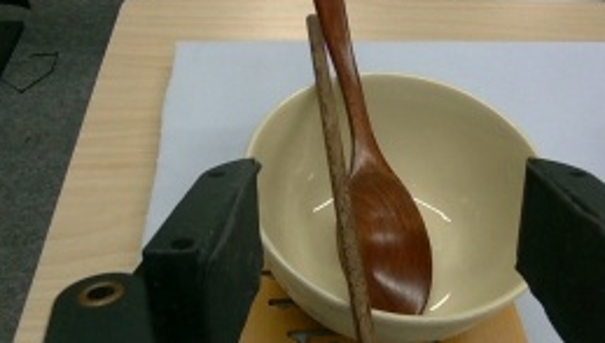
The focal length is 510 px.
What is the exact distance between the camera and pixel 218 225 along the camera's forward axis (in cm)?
7.9

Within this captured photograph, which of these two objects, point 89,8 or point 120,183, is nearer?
point 120,183

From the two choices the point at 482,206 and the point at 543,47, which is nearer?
the point at 482,206

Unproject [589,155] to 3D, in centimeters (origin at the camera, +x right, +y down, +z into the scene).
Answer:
(17.7, -1.0, 29.6)

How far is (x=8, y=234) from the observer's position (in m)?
1.019

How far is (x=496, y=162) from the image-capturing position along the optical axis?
0.718ft

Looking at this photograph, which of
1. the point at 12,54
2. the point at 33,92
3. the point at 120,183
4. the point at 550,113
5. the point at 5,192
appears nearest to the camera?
the point at 120,183

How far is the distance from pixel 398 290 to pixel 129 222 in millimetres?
154

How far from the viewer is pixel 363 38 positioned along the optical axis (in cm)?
39.7

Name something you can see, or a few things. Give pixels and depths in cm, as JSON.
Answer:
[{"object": "bowl", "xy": [473, 152], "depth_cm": 22.8}]

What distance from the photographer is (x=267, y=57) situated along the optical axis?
348 millimetres

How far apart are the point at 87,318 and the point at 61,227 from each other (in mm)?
238

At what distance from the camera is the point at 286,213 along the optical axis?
225 mm

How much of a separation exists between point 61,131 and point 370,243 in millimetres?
1149

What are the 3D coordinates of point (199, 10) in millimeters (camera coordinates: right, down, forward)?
(-82, -131, 415)

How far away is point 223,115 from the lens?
31.0cm

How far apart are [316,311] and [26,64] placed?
1402 millimetres

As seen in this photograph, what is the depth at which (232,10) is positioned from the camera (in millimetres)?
416
